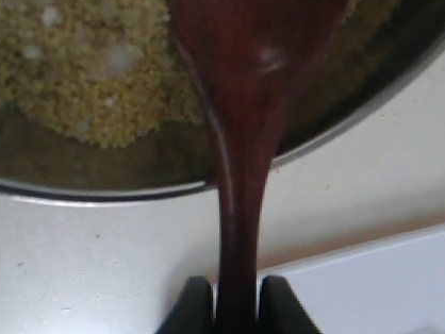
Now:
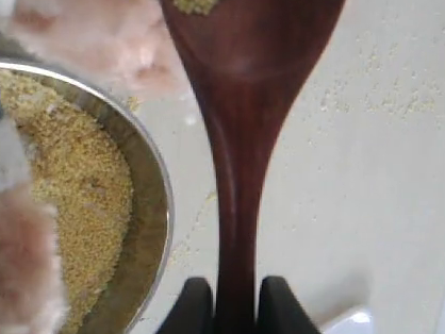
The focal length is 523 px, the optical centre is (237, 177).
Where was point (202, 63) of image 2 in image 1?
moved
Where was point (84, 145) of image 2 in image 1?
out of view
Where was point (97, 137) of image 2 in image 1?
out of view
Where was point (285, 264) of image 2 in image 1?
out of view
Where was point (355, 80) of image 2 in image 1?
out of view
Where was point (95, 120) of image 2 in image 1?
out of view
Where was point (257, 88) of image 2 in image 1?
moved
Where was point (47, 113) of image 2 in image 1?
out of view
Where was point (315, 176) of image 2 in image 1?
out of view
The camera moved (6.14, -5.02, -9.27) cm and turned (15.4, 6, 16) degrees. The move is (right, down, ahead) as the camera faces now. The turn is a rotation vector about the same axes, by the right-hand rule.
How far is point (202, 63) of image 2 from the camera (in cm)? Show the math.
Same point in image 1: it moved, so can't triangulate
Estimated depth ≈ 10.2 cm
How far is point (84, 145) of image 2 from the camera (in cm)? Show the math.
Same point in image 1: out of view, so can't triangulate
Estimated depth ≈ 20.6 cm
